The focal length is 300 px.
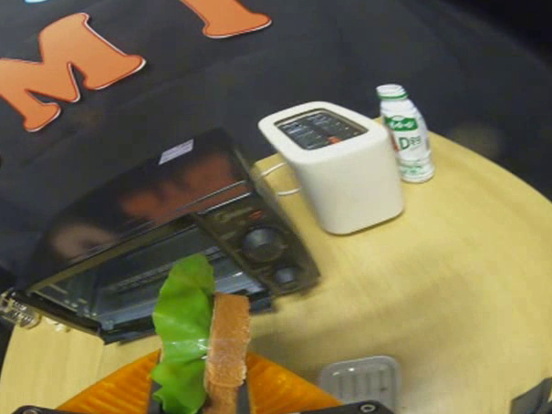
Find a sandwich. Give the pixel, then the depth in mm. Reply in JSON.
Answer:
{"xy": [204, 339], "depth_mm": 101}

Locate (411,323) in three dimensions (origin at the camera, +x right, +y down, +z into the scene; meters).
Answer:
(0.155, 0.132, 0.279)

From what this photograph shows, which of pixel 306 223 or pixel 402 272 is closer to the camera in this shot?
pixel 402 272

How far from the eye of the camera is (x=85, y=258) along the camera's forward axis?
250 mm

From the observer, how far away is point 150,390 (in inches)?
3.18

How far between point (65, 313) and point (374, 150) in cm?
48.9

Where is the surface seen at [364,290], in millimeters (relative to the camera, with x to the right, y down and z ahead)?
(110, 107, 334)

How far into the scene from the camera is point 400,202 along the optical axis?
38.8 cm

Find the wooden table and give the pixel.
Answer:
[473, 294]

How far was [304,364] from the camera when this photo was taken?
0.917 ft

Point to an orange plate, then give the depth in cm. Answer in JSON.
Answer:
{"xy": [282, 389], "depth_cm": 8.9}

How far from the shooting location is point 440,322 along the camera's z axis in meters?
0.266

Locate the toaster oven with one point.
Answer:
(162, 239)

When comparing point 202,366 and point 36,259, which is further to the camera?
point 36,259

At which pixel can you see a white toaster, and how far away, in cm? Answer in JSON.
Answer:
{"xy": [337, 167], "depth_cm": 33.8}

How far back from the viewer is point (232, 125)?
2.390ft

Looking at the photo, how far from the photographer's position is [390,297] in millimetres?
314

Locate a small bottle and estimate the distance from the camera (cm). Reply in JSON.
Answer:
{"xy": [404, 134], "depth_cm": 40.8}

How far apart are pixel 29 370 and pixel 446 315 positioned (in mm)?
839

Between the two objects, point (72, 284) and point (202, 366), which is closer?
point (202, 366)

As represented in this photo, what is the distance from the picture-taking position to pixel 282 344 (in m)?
0.309

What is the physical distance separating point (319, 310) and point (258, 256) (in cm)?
12.9

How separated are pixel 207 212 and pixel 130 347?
0.348 meters
